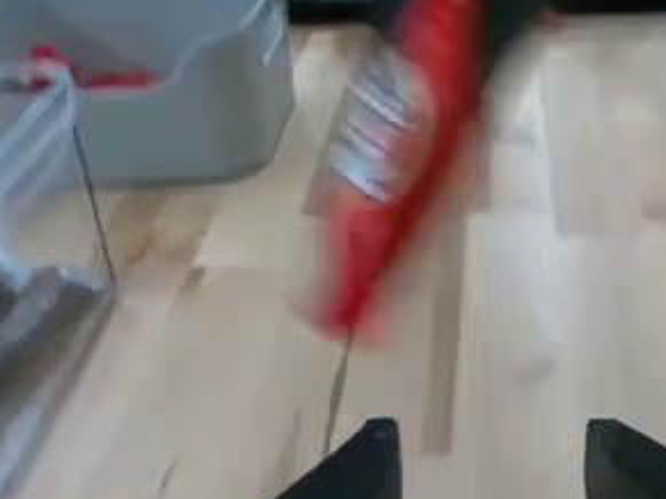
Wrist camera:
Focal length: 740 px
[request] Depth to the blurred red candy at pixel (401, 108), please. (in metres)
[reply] 0.134
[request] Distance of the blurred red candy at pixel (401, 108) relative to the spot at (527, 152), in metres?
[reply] 0.299
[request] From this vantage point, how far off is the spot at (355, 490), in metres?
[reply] 0.078
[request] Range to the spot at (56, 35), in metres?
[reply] 0.531
